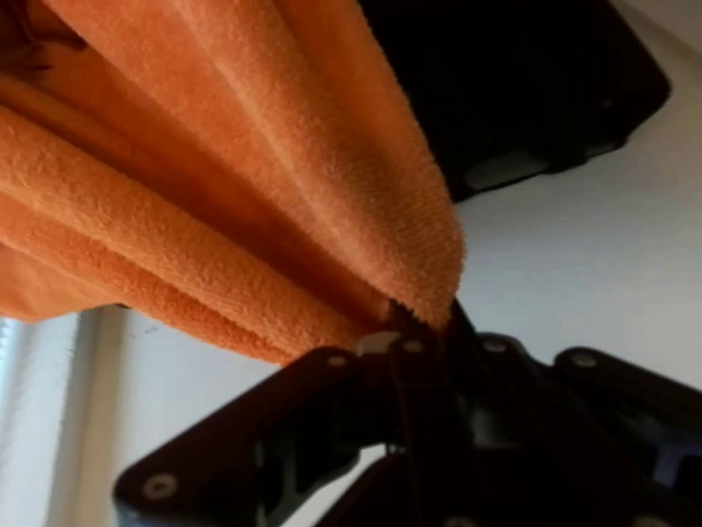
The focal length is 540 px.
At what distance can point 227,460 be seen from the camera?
0.088 metres

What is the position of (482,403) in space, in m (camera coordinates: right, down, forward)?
(0.028, 0.030, 0.118)

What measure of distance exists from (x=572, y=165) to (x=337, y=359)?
70.5 cm

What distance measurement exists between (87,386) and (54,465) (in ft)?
0.334

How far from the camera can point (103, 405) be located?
60.9 centimetres

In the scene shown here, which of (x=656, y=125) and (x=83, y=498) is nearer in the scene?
(x=83, y=498)

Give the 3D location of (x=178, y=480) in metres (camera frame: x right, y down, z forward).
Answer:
(-0.028, 0.035, 0.084)

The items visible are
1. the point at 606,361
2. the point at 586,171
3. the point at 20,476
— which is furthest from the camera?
the point at 586,171

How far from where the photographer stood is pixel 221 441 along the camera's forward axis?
0.093 meters

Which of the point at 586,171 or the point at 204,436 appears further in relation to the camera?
the point at 586,171

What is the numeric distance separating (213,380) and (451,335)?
51.3 centimetres

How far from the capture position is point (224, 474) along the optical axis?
0.282 ft

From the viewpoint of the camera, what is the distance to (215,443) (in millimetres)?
92

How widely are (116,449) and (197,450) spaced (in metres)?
0.562

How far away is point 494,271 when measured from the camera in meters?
0.685

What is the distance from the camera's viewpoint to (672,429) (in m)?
0.106

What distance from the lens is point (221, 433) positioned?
0.312ft

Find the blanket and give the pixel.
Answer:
[198, 162]
